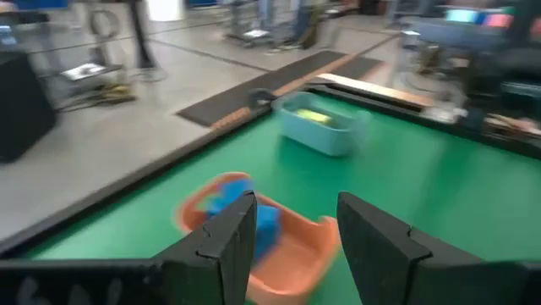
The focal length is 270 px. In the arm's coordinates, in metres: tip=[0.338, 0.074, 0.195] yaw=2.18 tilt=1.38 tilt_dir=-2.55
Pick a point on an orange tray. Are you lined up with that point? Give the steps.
Orange tray: at (286, 274)
Spot straight below the gripper: below the image
Offset right in the image ≈ 0.018 m
Offset up in the image ≈ 0.097 m
Image right, in the arm's axes = (cos(yaw), sin(yaw)) = (cos(2.18), sin(2.18)) = (-0.572, 0.820)
Image up, in the arm's axes = (-sin(yaw), cos(yaw)) = (-0.820, -0.572)
Move = offset right * image right + offset up * image up = 0.018 * (-0.572, 0.820) + 0.097 * (-0.820, -0.572) = (-0.090, -0.041) m
New position = tip + move = (0.338, 0.074) + (-0.090, -0.041) = (0.248, 0.033) m
Length of the move = sqrt((-0.090)^2 + (-0.041)^2) = 0.099 m
Lined up (within 0.02 m)? 0.099 >= 0.02, so no
